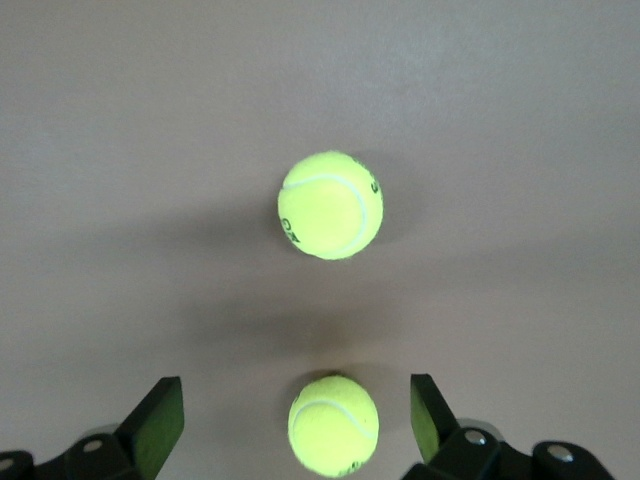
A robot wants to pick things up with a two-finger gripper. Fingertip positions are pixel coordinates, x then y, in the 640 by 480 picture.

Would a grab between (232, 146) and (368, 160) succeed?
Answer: No

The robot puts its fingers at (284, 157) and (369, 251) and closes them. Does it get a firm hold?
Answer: Yes

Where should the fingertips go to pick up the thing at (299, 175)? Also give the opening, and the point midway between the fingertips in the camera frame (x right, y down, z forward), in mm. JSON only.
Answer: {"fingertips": [[263, 195], [397, 210]], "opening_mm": 88, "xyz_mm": [5, -25, 253]}

